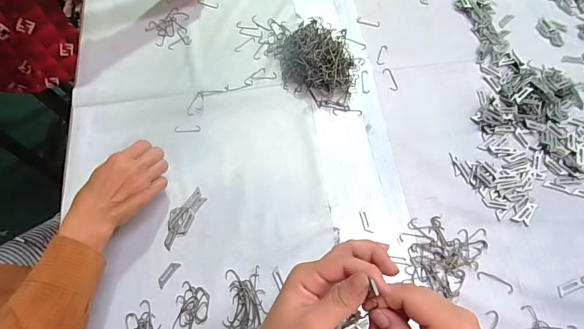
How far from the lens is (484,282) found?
433mm

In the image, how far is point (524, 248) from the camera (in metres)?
0.450

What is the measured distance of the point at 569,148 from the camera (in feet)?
1.637

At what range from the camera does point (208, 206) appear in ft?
1.595

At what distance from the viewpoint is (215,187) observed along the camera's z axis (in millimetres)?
498

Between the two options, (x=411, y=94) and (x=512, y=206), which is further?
(x=411, y=94)

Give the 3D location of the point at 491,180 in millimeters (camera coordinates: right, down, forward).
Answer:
(276, 22, 484)

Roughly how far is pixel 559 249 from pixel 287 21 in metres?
0.535

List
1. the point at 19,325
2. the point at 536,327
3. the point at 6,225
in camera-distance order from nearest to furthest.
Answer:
the point at 19,325
the point at 536,327
the point at 6,225

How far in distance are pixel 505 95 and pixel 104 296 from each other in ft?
2.060

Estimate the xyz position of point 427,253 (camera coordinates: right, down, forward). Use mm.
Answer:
(175, 114, 449)

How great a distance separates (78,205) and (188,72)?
27.9cm

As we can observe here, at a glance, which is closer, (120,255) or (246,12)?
(120,255)

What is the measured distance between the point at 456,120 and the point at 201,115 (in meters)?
0.392

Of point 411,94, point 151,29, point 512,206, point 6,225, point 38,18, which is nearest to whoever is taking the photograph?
point 512,206

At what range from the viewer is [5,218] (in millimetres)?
1320

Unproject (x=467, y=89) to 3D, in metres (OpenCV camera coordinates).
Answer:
(0.277, -0.119, 0.550)

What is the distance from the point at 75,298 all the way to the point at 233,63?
15.93 inches

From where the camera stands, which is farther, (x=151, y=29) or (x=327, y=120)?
(x=151, y=29)

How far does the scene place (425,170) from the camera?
1.629ft

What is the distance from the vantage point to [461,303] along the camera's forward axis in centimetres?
42.3

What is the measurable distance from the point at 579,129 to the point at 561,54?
0.147 m

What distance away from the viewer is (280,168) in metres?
0.505
